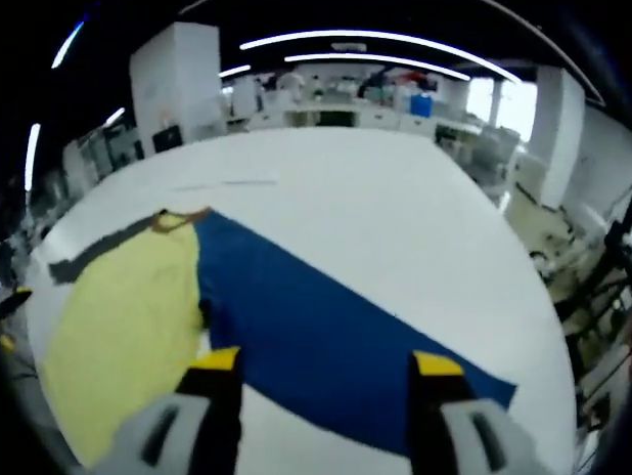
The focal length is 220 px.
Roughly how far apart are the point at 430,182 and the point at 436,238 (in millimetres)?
196

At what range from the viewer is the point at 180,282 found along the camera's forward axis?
0.201 m

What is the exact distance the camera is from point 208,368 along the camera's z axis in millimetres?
81

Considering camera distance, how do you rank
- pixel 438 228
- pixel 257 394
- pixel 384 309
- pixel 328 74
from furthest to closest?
1. pixel 328 74
2. pixel 438 228
3. pixel 384 309
4. pixel 257 394

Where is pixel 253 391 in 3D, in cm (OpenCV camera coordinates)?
(-4.8, 11.3, 12.5)

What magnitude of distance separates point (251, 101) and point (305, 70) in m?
4.418

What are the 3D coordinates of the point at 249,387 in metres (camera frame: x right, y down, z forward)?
(-0.052, 0.111, 0.127)

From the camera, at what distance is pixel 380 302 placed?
183 mm

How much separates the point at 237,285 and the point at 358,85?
6361 mm

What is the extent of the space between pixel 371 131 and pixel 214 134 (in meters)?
2.706

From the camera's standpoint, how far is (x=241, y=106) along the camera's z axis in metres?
2.039

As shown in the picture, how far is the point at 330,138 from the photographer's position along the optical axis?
2.268 feet

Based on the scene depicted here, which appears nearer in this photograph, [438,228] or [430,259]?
[430,259]

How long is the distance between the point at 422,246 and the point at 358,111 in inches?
85.25

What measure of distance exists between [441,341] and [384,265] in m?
0.101

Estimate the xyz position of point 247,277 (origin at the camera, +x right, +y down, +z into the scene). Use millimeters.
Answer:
(-71, 41, 213)

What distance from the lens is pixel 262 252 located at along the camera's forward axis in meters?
0.243

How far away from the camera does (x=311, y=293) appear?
19.4cm

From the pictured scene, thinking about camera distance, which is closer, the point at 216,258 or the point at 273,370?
the point at 273,370

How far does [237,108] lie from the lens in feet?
6.697

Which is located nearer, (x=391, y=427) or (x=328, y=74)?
(x=391, y=427)

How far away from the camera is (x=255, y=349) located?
151 mm

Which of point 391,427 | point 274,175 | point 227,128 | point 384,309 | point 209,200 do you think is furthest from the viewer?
point 227,128
